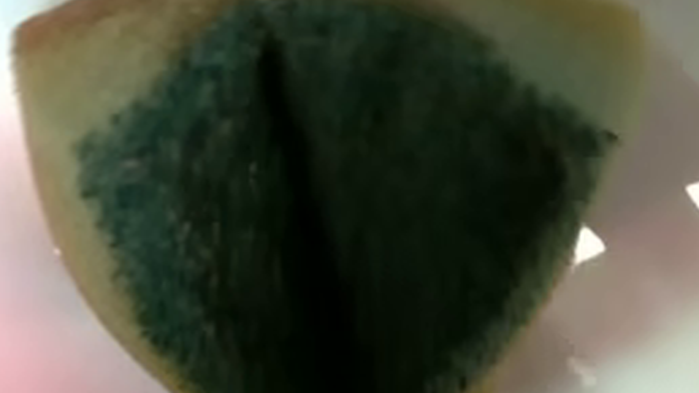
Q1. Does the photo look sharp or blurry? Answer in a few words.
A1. It looks blurry.

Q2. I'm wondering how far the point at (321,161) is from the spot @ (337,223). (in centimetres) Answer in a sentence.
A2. The actual distance between the spot @ (337,223) and the point at (321,161) is close to 0.6 centimeters.

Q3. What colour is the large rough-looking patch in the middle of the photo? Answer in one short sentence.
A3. It is a very dark green, almost black.

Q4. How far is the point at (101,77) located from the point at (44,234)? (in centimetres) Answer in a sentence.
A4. As the crow flies, the point at (101,77) to the point at (44,234) is 2.1 centimeters.

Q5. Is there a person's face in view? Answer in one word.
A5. No

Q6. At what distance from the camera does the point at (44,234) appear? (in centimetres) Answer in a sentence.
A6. Relative to the camera, the point at (44,234) sits at a depth of 9.4 centimeters.

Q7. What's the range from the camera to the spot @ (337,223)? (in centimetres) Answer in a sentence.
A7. The spot @ (337,223) lies at roughly 7.7 centimeters from the camera.

